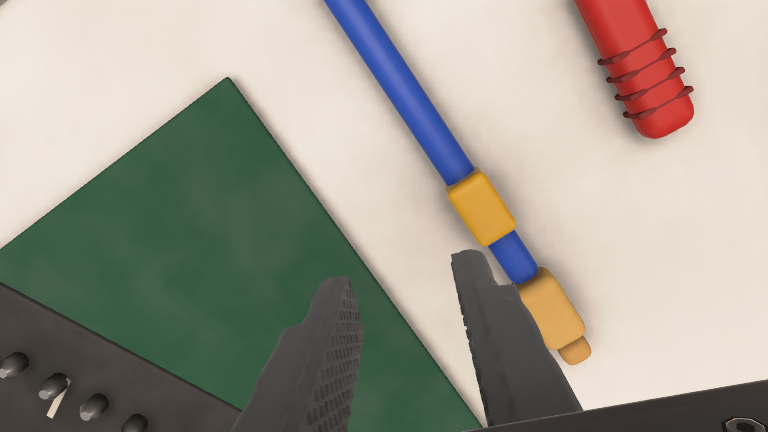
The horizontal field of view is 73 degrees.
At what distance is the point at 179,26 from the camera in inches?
10.40

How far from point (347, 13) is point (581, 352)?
21.0 cm

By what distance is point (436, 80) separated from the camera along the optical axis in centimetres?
26.5

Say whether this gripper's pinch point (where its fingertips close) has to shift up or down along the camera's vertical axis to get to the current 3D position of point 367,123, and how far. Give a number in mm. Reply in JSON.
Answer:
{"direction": "up", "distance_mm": 77}

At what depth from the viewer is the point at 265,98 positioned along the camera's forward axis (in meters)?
0.271

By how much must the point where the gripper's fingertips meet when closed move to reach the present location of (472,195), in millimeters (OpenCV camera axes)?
(35, -38, 69)

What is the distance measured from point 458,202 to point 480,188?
13mm

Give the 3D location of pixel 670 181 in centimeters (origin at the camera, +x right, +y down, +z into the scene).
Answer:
(15.1, -1.8, 27.2)

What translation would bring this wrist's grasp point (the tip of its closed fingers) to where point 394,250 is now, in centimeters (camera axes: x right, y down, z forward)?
(-0.2, -0.9, 10.4)

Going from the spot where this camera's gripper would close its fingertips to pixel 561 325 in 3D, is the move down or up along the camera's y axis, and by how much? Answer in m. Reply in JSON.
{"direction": "down", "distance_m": 0.028}

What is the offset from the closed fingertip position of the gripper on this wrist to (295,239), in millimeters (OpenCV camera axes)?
(-56, -15, 99)

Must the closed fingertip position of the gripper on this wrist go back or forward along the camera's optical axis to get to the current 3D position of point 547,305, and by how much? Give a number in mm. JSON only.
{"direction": "forward", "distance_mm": 81}

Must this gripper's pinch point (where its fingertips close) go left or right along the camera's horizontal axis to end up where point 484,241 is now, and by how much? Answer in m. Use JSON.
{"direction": "right", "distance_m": 0.042}

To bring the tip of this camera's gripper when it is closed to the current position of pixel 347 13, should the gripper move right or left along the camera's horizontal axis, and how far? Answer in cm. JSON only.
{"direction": "left", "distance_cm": 2.5}

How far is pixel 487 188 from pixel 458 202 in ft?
0.051

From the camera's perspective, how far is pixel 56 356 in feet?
0.997

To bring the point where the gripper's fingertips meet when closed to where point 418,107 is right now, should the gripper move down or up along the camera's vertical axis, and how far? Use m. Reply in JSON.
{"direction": "up", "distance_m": 0.081}

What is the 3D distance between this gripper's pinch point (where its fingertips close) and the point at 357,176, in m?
0.110

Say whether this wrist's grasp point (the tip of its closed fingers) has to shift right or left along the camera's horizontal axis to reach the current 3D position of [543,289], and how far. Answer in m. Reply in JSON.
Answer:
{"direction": "right", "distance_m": 0.073}

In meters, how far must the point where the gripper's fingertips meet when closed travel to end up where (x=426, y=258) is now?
0.106
